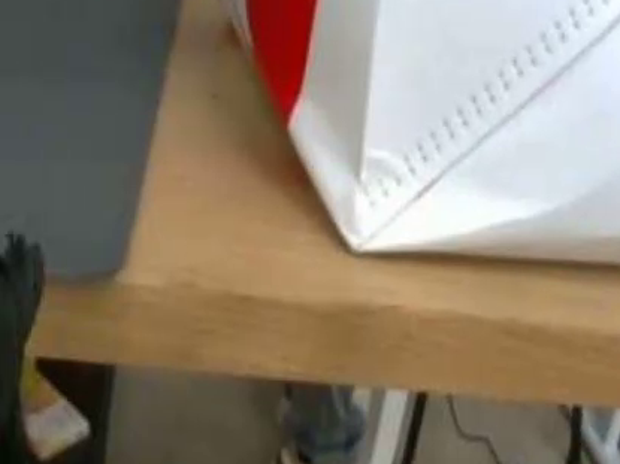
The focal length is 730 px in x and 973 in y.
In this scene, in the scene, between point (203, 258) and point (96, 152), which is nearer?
point (203, 258)

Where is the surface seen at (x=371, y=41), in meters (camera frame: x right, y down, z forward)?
(0.018, -0.042, 0.216)

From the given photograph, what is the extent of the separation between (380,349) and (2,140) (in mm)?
139

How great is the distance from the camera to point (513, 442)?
157.0 centimetres

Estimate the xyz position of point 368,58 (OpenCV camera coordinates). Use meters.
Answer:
(0.017, -0.038, 0.217)

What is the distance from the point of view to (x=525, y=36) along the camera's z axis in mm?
218

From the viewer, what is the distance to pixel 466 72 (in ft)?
0.718

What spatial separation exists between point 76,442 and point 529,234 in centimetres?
103.1

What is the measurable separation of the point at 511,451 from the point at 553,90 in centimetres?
142.8

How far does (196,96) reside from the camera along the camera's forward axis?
1.055 ft

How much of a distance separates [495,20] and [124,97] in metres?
0.156

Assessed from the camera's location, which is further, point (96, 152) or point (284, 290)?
point (96, 152)

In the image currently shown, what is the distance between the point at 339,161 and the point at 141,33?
0.194 metres

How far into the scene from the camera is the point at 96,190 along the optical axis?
227 mm

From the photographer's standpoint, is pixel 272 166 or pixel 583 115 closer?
pixel 583 115

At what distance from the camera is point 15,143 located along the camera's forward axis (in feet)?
0.810

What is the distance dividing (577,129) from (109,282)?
143 millimetres

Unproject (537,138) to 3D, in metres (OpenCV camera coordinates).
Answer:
(0.069, -0.021, 0.225)

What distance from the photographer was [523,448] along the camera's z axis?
5.118 ft

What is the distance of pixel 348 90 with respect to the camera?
22.4cm

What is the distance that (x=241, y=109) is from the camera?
0.316 metres
